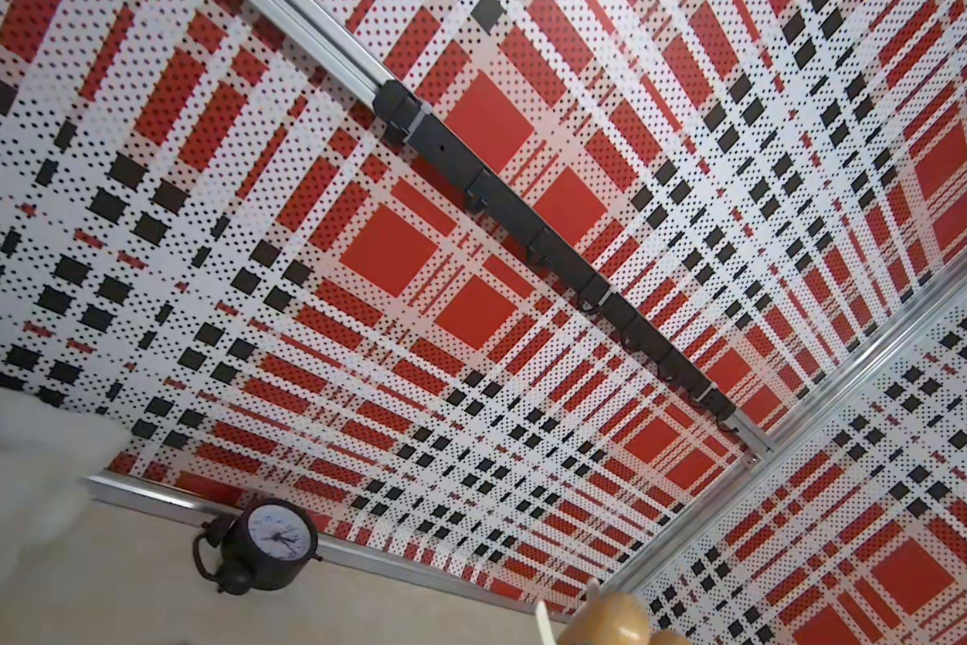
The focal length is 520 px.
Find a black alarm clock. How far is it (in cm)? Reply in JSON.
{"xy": [266, 542], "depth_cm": 55.6}
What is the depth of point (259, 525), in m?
0.562
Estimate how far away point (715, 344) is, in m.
0.720
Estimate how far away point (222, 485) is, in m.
0.619
